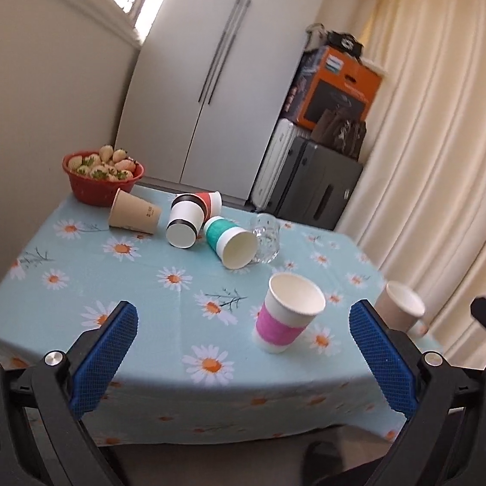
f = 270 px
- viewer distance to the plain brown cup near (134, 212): 17 inches
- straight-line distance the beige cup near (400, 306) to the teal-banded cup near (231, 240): 13 inches
